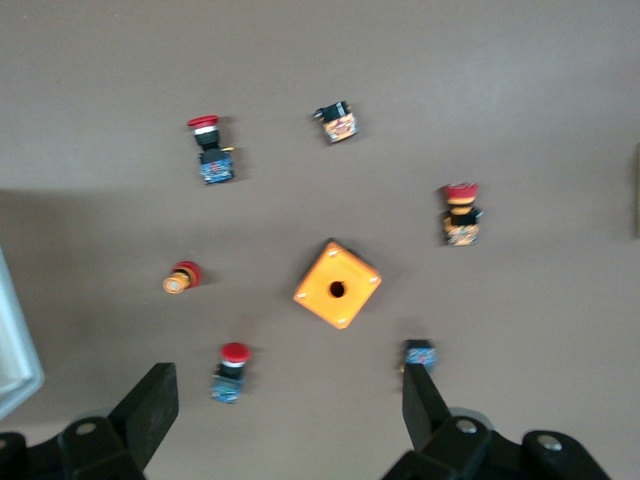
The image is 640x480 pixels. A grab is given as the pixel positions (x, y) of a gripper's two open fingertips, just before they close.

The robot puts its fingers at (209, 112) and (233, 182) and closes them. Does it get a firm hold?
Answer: Yes

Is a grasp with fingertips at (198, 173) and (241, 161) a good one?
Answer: Yes

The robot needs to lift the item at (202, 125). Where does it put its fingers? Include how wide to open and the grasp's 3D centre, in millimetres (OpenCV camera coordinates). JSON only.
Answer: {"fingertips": [[194, 154], [236, 145]], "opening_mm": 54, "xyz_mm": [-133, -117, 480]}

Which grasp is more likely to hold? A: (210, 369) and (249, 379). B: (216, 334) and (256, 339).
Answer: A

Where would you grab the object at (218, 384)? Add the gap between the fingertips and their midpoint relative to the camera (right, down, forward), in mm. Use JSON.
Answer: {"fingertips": [[211, 364], [251, 374]], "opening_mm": 58, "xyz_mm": [-130, 177, 548]}

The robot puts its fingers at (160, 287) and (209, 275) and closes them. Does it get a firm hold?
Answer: Yes

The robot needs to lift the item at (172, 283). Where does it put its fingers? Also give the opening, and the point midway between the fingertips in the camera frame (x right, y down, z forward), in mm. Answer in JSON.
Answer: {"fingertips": [[169, 254], [200, 300]], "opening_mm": 73, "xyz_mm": [-180, 44, 506]}

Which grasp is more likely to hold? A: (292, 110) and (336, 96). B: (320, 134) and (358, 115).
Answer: B

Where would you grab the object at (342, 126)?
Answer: [[307, 115], [364, 130]]

